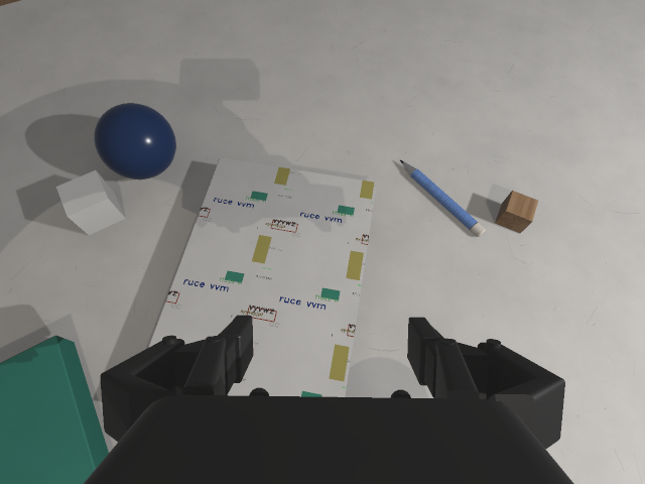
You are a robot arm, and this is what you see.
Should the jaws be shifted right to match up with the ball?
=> no
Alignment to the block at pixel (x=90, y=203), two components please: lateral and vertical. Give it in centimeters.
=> 19.9 to the left, then 4.9 up
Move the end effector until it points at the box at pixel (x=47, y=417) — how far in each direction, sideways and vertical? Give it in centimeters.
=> 18.7 to the left, then 9.0 down
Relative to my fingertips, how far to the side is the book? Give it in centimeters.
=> 4.3 to the left
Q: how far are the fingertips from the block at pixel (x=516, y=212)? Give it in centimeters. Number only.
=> 24.9
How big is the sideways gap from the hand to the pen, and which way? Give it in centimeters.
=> 10.5 to the right
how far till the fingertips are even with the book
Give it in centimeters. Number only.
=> 14.9
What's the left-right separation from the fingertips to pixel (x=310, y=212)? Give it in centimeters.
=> 1.7 to the left
